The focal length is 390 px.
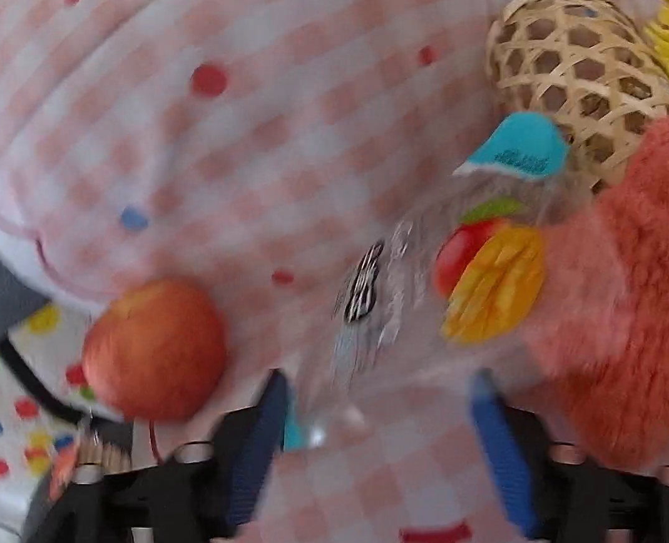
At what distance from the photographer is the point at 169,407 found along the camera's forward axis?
0.542 feet

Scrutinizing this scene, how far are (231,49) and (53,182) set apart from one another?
0.102 metres

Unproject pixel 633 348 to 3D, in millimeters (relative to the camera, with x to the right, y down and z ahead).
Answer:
(75, 19, 75)

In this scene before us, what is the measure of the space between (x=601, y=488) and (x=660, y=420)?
3.4 centimetres

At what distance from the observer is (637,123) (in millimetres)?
94

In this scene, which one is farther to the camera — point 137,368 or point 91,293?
point 91,293

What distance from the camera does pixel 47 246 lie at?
0.524 ft

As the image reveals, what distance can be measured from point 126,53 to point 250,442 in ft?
0.479

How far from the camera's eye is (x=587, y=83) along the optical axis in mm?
109

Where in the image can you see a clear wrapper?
(406, 281)

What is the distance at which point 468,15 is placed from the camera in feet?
0.462

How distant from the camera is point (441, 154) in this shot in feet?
0.596

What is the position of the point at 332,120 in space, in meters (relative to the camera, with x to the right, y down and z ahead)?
(-0.002, -0.063, 0.153)

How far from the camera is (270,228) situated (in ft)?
0.611

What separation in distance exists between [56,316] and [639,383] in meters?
0.453

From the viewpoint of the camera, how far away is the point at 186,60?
12.6cm

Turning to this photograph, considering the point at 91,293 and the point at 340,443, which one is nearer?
the point at 340,443

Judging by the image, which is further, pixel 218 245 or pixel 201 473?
pixel 218 245
